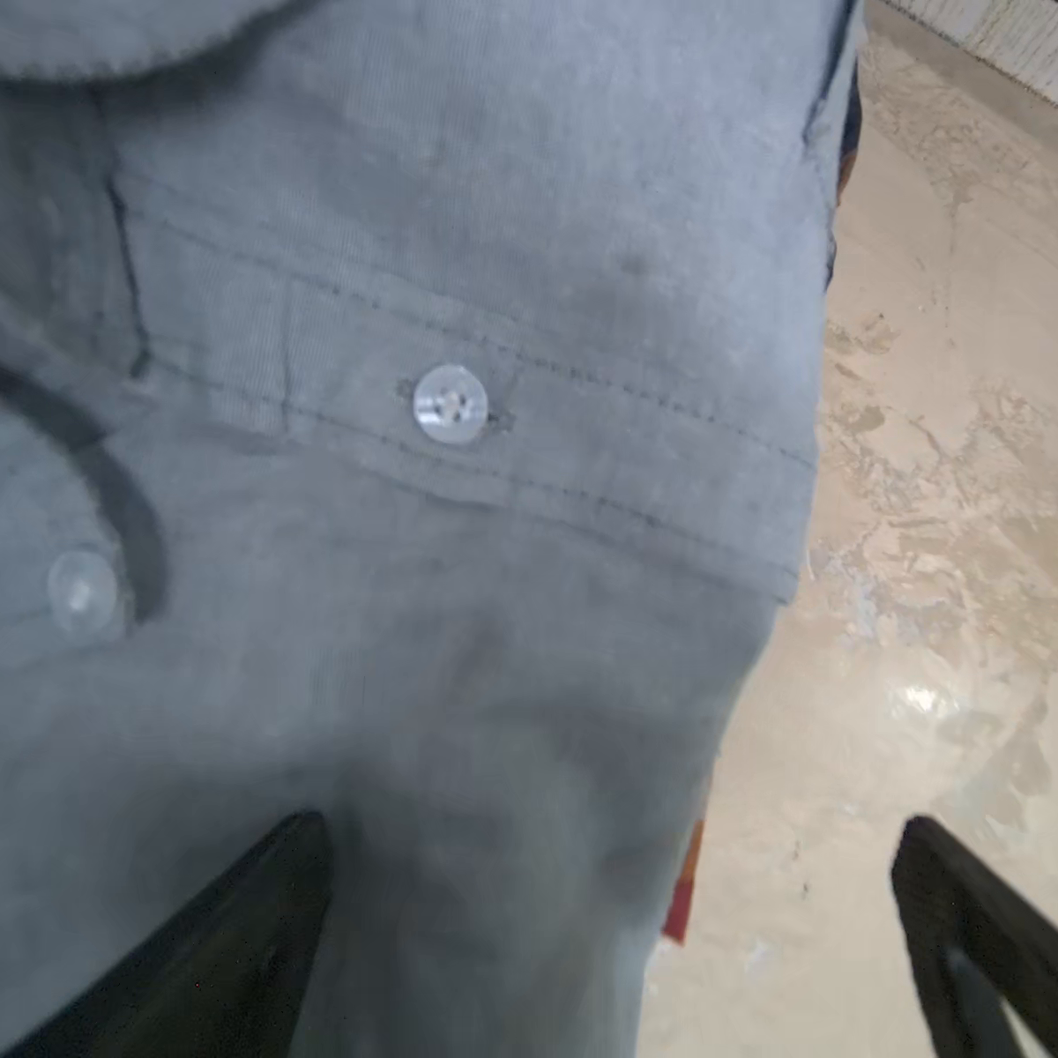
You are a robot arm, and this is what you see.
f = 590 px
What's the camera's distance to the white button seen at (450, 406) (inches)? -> Close to 4 in.
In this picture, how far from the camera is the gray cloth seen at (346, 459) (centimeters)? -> The depth is 10 cm.
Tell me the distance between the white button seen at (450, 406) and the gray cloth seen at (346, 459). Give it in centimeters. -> Straight line: 2 cm.
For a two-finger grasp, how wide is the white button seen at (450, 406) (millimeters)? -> I'd estimate 14 mm.
